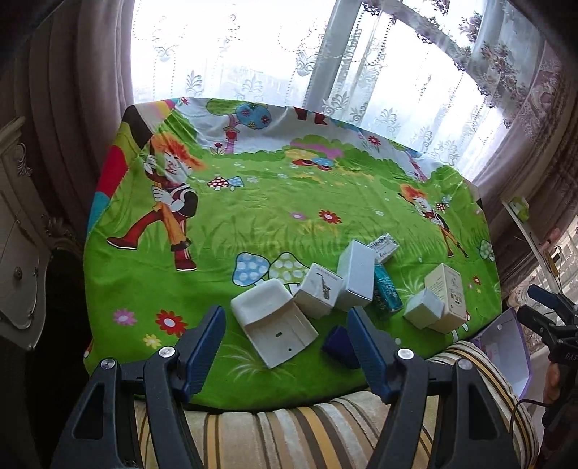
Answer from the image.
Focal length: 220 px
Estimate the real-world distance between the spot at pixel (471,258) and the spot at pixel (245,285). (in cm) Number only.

55.4

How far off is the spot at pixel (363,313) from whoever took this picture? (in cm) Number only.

10.2

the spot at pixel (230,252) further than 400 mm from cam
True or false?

false

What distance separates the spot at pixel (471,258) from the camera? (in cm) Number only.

42.5

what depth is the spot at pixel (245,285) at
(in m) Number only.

0.255

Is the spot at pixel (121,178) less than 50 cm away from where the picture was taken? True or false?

true

